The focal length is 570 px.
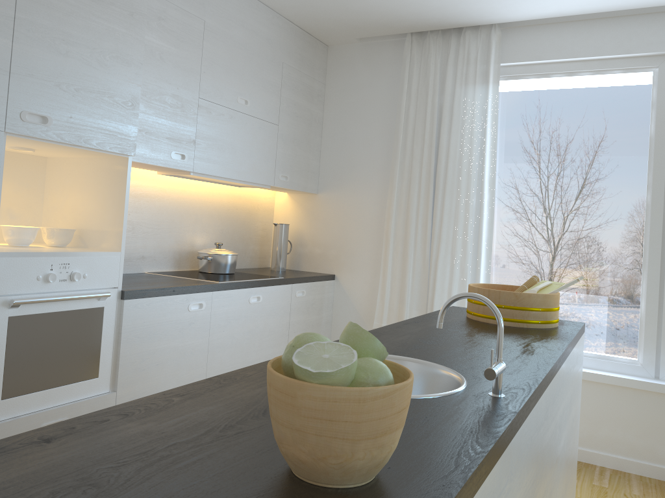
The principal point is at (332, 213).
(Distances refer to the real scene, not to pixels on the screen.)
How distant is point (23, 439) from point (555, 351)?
1521mm

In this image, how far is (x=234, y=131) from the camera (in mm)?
3490

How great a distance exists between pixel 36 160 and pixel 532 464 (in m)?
2.52

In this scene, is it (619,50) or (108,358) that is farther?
(619,50)

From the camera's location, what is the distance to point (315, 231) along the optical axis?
4.41 metres

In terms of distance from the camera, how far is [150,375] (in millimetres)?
2707

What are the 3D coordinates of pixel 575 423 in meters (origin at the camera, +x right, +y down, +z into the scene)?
(0.98, 0.86, 2.33)

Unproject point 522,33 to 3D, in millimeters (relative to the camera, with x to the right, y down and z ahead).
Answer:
(1243, -1176, 3762)

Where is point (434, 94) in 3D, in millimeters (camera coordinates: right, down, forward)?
(703, -811, 3951)

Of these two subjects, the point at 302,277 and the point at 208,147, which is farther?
the point at 302,277

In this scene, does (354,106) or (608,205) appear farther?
(354,106)

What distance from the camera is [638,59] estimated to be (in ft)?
11.4

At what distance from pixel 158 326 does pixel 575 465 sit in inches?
77.3

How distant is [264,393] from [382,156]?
10.4ft

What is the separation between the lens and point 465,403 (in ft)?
3.83

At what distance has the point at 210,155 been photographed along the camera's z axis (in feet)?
10.8

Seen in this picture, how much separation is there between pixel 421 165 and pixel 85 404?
2.54m

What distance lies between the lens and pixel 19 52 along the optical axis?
81.3 inches

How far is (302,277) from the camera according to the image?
3.89 meters

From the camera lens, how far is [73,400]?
236cm

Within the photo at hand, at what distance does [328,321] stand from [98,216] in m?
2.08

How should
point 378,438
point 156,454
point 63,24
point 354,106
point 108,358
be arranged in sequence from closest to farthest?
point 378,438
point 156,454
point 63,24
point 108,358
point 354,106

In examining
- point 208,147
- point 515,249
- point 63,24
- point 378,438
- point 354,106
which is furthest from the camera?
point 354,106
